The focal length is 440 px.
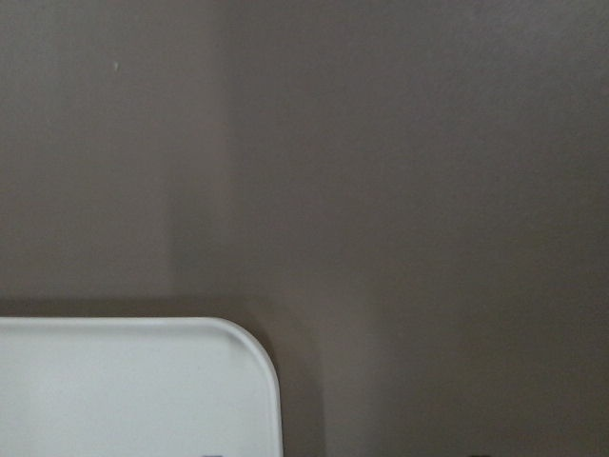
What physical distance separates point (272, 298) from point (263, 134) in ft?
0.252

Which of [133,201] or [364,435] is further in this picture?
[133,201]

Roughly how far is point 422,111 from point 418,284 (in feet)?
0.237

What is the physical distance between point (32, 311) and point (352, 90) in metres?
0.216

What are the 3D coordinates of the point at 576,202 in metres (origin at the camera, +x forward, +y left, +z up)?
(0.167, -0.103, 0.009)

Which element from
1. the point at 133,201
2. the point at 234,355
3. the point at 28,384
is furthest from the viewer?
the point at 28,384

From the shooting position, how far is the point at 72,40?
0.240 meters

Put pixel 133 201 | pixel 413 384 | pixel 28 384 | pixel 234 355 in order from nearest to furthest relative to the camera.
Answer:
1. pixel 413 384
2. pixel 234 355
3. pixel 133 201
4. pixel 28 384

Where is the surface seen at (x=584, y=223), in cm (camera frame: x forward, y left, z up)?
(16.7, -10.6, 0.1)

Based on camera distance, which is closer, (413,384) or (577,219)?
(577,219)

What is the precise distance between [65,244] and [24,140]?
2.61 inches

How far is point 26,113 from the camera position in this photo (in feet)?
0.824

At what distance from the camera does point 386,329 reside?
190 millimetres

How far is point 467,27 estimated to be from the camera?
0.583 ft

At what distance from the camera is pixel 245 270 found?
0.210m

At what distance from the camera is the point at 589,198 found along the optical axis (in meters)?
0.166

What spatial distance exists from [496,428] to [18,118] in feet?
0.959

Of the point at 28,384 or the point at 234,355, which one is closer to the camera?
the point at 234,355

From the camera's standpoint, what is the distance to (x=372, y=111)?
19.0cm

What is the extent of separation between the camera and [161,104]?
223 mm

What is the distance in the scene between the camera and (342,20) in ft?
0.635

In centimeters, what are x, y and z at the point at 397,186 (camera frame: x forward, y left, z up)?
(18.8, -3.9, 1.7)

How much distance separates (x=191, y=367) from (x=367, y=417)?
0.087 meters
